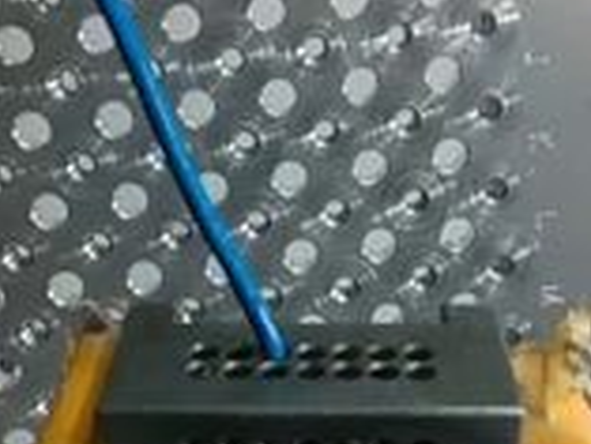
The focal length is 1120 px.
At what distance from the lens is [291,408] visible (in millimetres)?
108

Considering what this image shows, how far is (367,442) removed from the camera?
10.8 centimetres

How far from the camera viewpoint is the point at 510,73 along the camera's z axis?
0.910 ft

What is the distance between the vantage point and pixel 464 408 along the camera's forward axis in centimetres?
10.8

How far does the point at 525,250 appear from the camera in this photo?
28.7 cm

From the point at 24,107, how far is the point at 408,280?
0.342 feet

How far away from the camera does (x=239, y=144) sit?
0.281m

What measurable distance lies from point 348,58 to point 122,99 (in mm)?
55

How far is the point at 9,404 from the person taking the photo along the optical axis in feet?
0.958

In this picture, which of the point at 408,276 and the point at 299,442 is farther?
the point at 408,276

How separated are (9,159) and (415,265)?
0.342ft

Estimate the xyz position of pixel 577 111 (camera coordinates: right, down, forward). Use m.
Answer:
(0.070, -0.027, 0.280)

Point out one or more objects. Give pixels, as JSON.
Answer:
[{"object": "black connector", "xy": [299, 381]}, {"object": "blue cable", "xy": [152, 84]}]

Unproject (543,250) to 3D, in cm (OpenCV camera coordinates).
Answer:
(6.4, 0.7, 28.8)

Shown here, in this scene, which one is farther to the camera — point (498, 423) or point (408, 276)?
point (408, 276)

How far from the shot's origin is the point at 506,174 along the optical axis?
0.283 m

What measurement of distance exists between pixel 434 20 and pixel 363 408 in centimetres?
18.1
